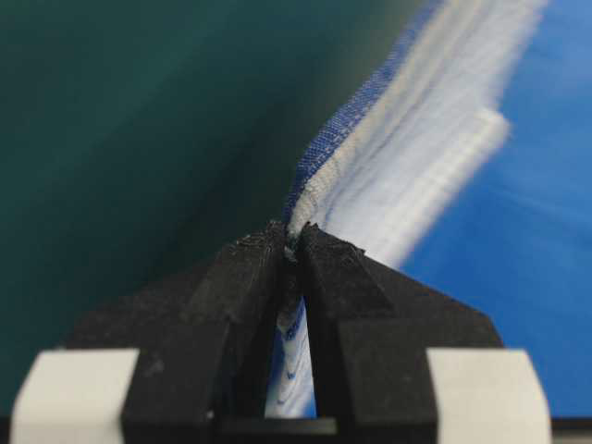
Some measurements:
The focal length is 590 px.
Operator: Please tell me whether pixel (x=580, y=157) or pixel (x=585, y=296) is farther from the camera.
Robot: Pixel (x=580, y=157).
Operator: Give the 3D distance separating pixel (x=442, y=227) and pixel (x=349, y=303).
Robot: 331mm.
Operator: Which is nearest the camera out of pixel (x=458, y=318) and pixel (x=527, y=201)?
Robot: Pixel (x=458, y=318).
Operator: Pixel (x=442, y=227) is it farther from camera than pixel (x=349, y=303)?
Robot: Yes.
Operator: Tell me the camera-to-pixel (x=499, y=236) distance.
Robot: 402mm.
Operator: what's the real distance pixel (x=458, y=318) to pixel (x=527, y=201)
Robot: 354mm.
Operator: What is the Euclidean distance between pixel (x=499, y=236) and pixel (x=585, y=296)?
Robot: 67mm.
